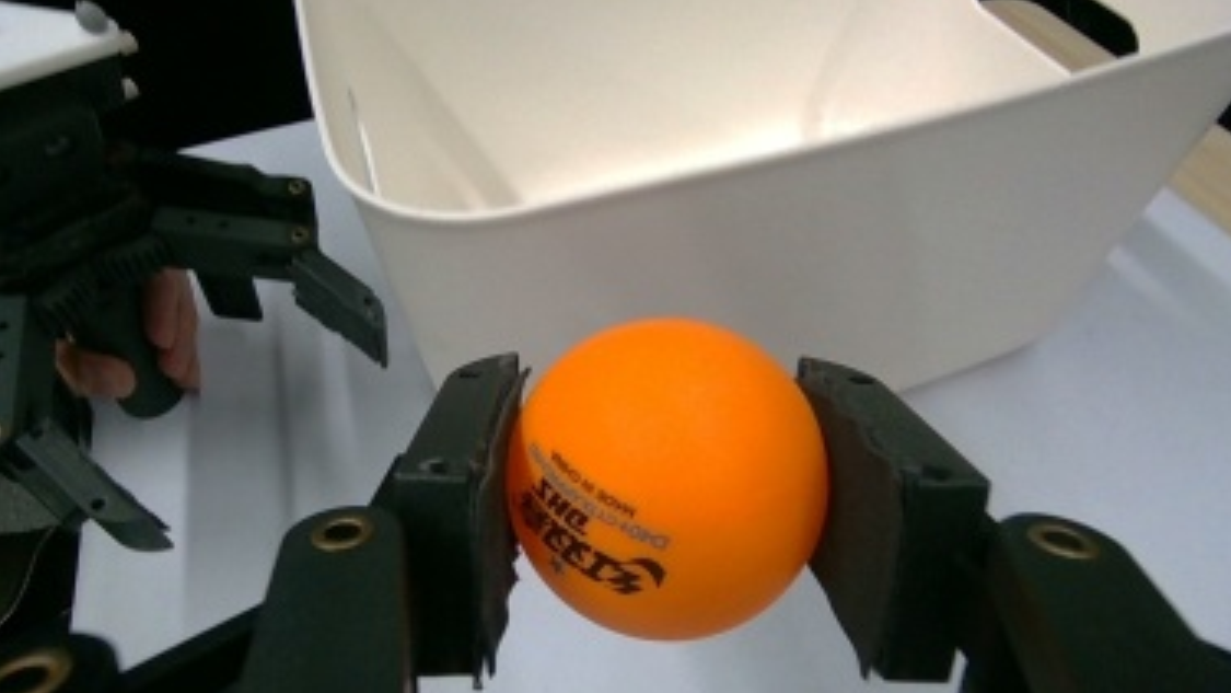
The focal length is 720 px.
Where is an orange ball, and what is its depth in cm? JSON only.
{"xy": [668, 464], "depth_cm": 7.7}
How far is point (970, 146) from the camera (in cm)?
16.5
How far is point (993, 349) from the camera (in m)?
0.272
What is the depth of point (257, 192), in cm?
23.8
